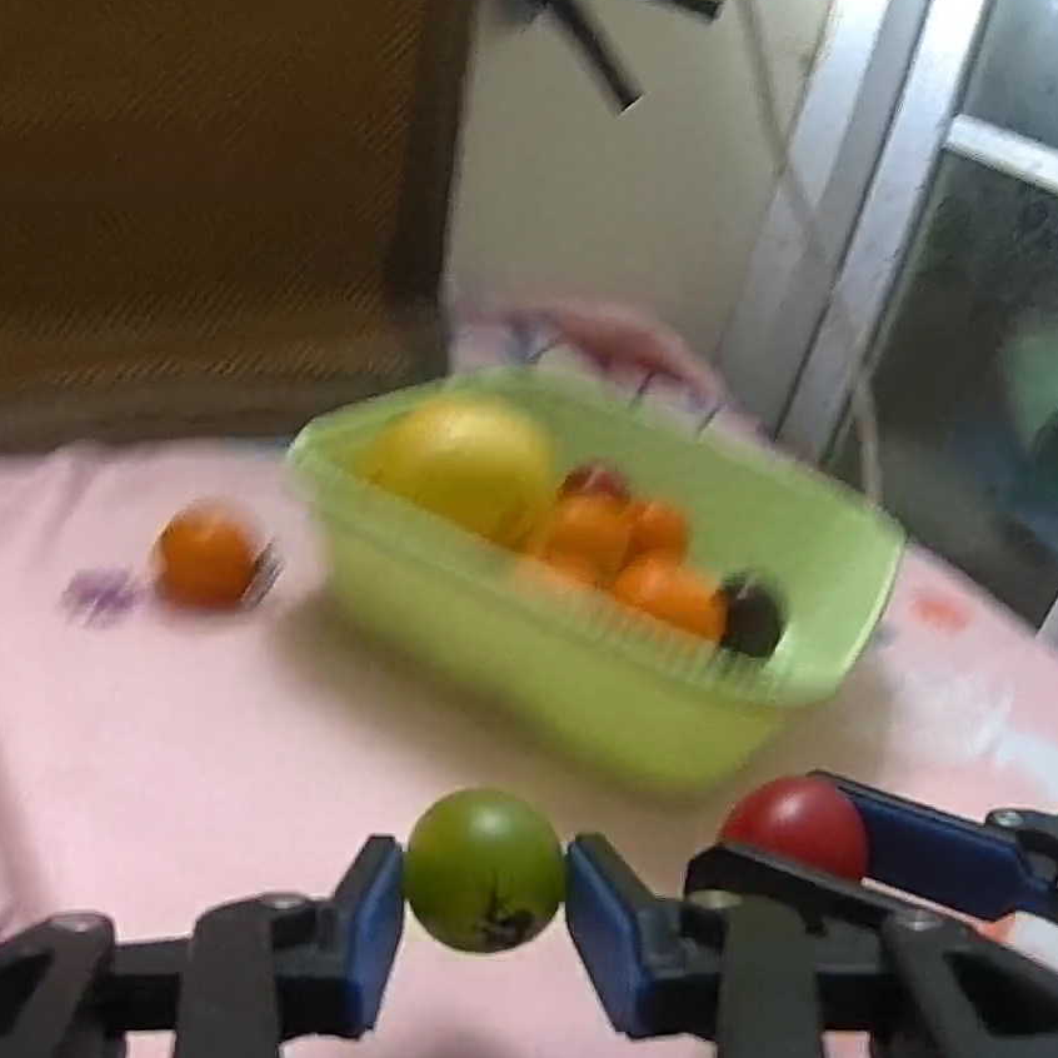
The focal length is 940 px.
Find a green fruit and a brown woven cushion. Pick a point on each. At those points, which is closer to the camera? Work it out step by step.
Green fruit: pixel (485, 862), depth ~ 14.1 cm
Brown woven cushion: pixel (69, 100), depth ~ 31.6 cm
Depths: 14.1 < 31.6
Closer: green fruit
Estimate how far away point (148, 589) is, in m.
0.272
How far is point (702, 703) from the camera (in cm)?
21.3
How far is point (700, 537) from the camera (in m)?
0.361
